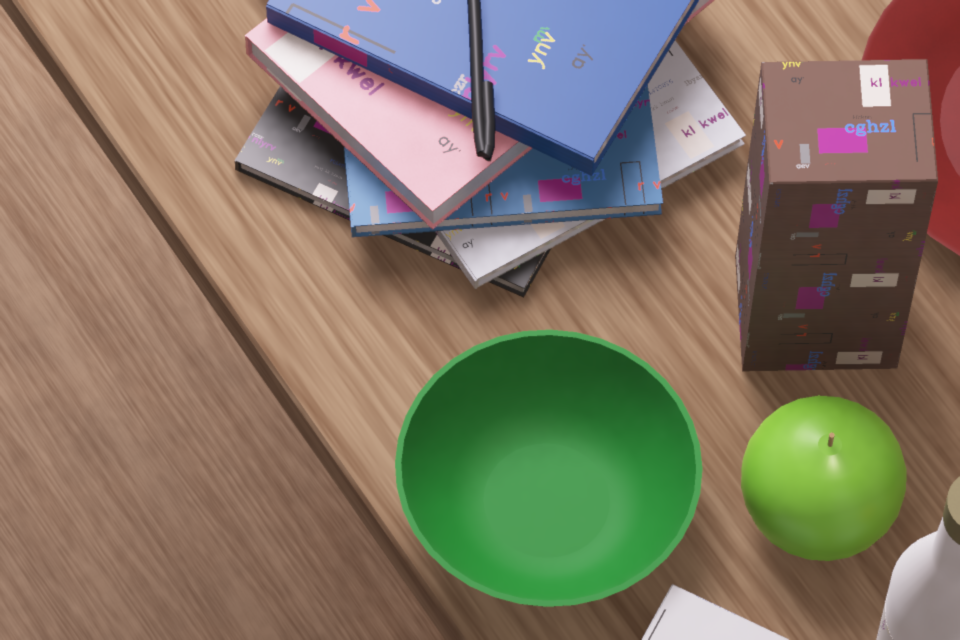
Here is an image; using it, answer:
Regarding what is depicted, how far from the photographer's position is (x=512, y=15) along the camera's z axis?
81.01 inches

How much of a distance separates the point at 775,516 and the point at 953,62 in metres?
0.300

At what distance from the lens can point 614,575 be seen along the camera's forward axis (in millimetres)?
1968

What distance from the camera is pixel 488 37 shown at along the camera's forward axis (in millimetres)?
2052

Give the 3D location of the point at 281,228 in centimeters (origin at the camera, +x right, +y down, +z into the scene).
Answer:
(-9.9, -4.6, 207.6)

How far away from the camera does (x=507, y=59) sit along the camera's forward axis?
80.54 inches

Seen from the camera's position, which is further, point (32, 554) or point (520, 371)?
point (32, 554)

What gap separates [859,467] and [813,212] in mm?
127

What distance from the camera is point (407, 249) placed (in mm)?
2071

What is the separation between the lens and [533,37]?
2.052 metres

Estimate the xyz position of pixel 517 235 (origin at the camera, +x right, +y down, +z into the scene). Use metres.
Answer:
(0.019, -0.042, 2.053)

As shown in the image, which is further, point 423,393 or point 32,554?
point 32,554

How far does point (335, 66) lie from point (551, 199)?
0.127 meters

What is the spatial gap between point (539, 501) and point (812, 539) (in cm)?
14.0

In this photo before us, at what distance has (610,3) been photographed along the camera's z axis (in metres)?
2.062

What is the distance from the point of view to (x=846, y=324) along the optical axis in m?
1.999
